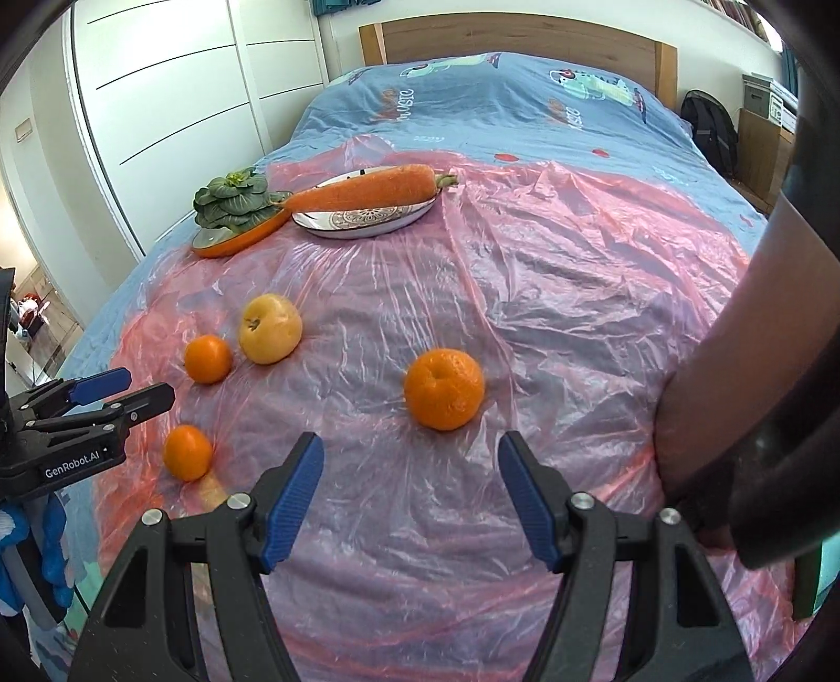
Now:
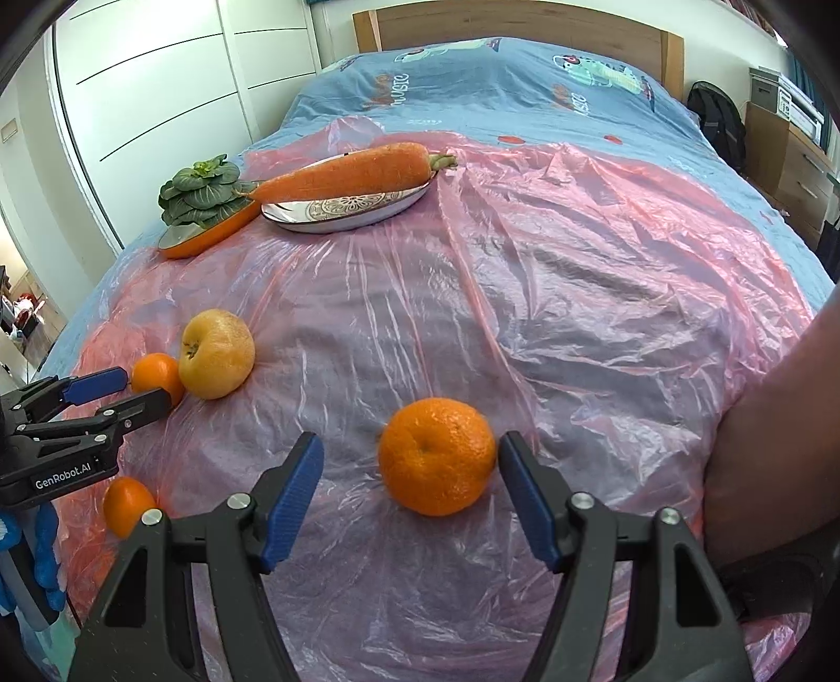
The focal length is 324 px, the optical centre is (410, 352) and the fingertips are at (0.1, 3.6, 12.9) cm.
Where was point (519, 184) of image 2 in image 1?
[509, 199]
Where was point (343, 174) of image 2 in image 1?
[363, 190]
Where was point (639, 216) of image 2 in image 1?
[608, 224]
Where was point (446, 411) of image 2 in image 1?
[450, 354]
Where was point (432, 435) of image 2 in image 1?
[441, 367]
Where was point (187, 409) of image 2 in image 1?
[242, 373]
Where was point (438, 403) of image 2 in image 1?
[444, 349]
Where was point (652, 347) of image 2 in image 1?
[603, 320]
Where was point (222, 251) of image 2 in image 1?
[260, 251]
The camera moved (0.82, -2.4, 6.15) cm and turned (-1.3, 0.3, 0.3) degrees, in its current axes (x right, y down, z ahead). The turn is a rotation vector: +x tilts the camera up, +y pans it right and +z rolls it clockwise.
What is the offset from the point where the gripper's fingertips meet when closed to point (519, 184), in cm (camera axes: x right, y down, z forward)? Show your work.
In image 1: (509, 199)
Lens distortion: significant, but it mostly cancels in the depth
Corrected for the turn = (509, 199) rotated by (1.3, -0.3, -0.3) degrees = (507, 190)
Disparity in x = 507 - 519 = -12 px
Pixels from centre = 507 - 410 = 97 px
Depth = (focal length * move right - pixels from centre * move ahead) / disparity = (324 * 0.82 - 97 * 6.15) / (-12) = (265.68 - 596.55) / (-12) = -330.87 / (-12) = 27.6 cm
Right of the camera: about 10.8 cm
Down from the camera: about -16.6 cm
From the fingertips = (right, down, depth) - fingertips = (10.8, -16.6, 27.6) - (0.1, 3.6, 12.9) = (10.7, -20.2, 14.7) cm
Would closing now pinch that exact spot? no
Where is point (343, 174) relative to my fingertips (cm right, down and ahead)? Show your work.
In image 1: (363, 190)
Lens distortion: too large to triangulate
Depth by eye: about 26.9 cm
Right of the camera: about -6.3 cm
Down from the camera: about -16.8 cm
From the fingertips = (right, down, depth) - fingertips = (-6.3, -16.8, 26.9) - (0.1, 3.6, 12.9) = (-6.4, -20.4, 14.0) cm
Would closing now pinch that exact spot? no
